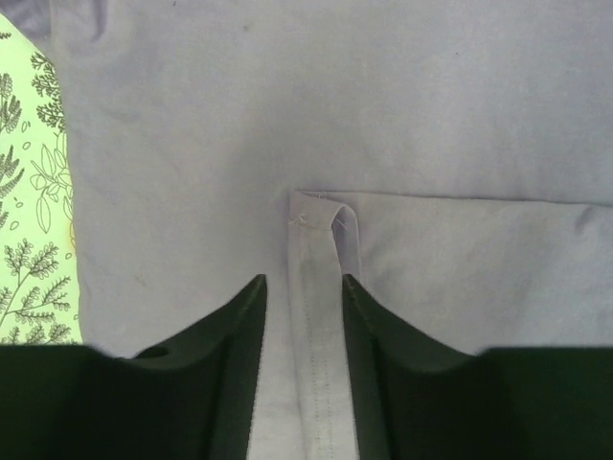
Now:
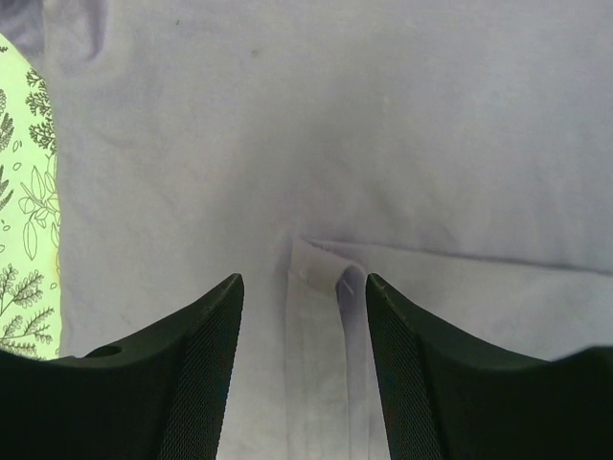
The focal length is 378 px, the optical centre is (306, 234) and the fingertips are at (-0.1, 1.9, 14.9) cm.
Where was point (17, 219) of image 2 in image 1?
[29, 196]
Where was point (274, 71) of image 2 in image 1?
[264, 44]
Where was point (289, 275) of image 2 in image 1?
[289, 222]
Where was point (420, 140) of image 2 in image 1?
[395, 98]
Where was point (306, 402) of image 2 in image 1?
[310, 337]
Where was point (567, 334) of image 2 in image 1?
[528, 257]
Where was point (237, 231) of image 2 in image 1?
[239, 189]
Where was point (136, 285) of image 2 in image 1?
[148, 247]
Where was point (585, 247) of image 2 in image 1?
[538, 181]
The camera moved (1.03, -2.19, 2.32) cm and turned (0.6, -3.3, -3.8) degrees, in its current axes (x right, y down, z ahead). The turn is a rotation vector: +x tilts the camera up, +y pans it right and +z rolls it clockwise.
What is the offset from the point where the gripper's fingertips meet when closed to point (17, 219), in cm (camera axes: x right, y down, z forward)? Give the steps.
Same point in image 1: (29, 196)
Lens distortion: small
Without the rotation = (29, 196) rotated by (-0.6, 3.3, 3.8) degrees = (64, 185)
Disparity in x = 64 - 17 = 47 px
Pixels from centre = 64 - 306 = -242 px
Depth = (focal length * move right - pixels from centre * move ahead) / disparity = (378 * 1.03 - (-242) * 2.32) / 47 = (389.34 - (-561.44)) / 47 = 950.78 / 47 = 20.2 cm
Right of the camera ~ -15.7 cm
Down from the camera ~ -0.8 cm
Offset = (right, down, depth) - fingertips = (-15.7, -0.8, 20.2) - (-0.1, 1.9, 14.9) = (-15.6, -2.7, 5.3) cm
Would closing now pinch that exact spot? no
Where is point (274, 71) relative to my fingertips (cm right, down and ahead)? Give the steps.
Same point in image 1: (264, 44)
Lens distortion: small
Without the rotation = (264, 44) rotated by (-0.6, 3.3, 3.8) degrees = (298, 48)
Disparity in x = 298 - 274 = 24 px
Pixels from centre = 298 - 306 = -8 px
Depth = (focal length * move right - pixels from centre * move ahead) / disparity = (378 * 1.03 - (-8) * 2.32) / 24 = (389.34 - (-18.56)) / 24 = 407.9 / 24 = 17.0 cm
Right of the camera = (x - centre x) * depth / focal length = (274 - 306) * 17.0 / 378 = -1.4 cm
Down from the camera = (y - centre y) * depth / focal length = (71 - 234) * 17.0 / 378 = -7.3 cm
Offset = (right, down, depth) - fingertips = (-1.4, -7.3, 17.0) - (-0.1, 1.9, 14.9) = (-1.3, -9.2, 2.1) cm
Would closing now pinch that exact spot? no
